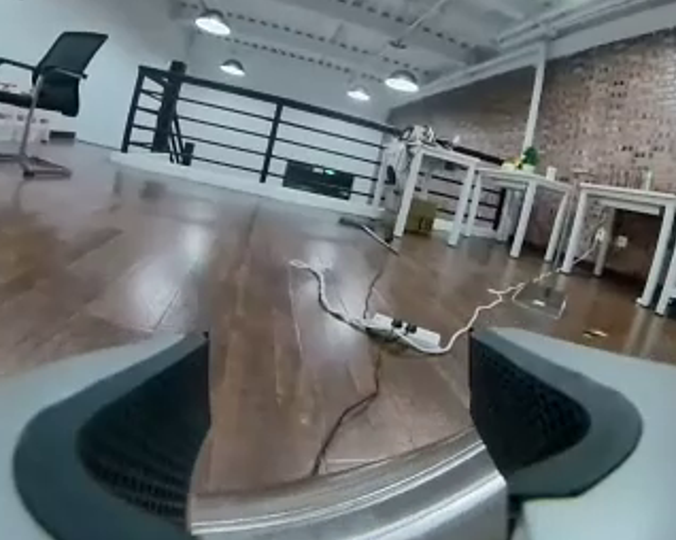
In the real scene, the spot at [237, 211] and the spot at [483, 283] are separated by 1.52 metres, point to point.
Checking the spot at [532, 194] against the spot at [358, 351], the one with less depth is the spot at [358, 351].
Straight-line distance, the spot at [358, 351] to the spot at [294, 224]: 1.36 metres.
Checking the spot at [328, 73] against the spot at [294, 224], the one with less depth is the spot at [294, 224].
